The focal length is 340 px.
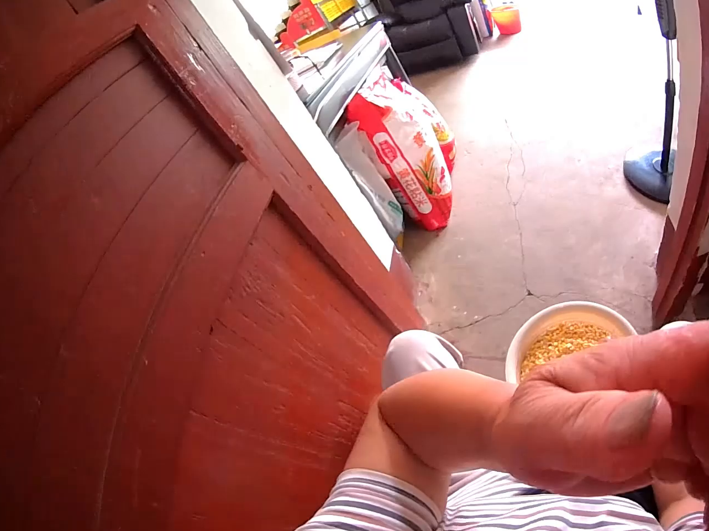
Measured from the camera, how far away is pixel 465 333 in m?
1.091

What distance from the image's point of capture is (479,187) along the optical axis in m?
1.367

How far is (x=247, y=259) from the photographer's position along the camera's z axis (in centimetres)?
47.3

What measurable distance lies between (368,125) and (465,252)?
1.938 feet

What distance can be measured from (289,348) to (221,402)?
0.158 m

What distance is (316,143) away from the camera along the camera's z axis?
2.698ft

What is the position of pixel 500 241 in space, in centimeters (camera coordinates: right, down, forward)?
(54.2, -9.5, 118.4)

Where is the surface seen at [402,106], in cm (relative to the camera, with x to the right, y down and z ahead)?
(15.7, -58.4, 113.5)

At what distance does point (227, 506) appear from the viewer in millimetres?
345

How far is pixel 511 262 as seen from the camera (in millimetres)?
1108

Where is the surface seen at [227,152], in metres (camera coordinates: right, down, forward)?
(-0.186, -0.164, 0.449)

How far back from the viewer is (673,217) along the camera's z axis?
22.36 inches

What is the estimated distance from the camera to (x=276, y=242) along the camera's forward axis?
525 mm

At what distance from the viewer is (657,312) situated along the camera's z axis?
677 mm

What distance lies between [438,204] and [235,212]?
3.217ft

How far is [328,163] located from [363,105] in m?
0.301
